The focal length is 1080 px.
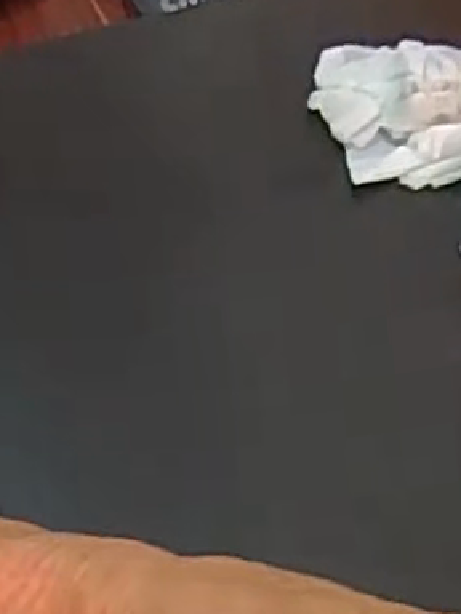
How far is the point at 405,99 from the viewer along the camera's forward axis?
1.446 feet

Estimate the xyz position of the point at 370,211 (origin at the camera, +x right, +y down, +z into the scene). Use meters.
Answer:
(0.056, -0.038, 0.443)

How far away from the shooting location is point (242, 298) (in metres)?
0.486

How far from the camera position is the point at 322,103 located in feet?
1.519

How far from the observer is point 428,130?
0.439 metres

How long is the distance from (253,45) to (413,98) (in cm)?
11.0

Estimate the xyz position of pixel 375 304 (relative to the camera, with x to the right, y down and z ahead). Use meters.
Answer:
(0.061, -0.001, 0.458)

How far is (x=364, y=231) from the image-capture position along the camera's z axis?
44.7 cm

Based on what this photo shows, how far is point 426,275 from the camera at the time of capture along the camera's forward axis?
1.434ft

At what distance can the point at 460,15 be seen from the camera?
58.0 centimetres

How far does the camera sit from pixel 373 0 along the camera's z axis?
571mm

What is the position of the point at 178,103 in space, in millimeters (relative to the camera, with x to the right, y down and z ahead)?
(-25, -98, 544)

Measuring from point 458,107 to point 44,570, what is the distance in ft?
0.868

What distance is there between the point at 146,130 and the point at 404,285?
17.5 centimetres

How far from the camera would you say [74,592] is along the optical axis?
25.5cm
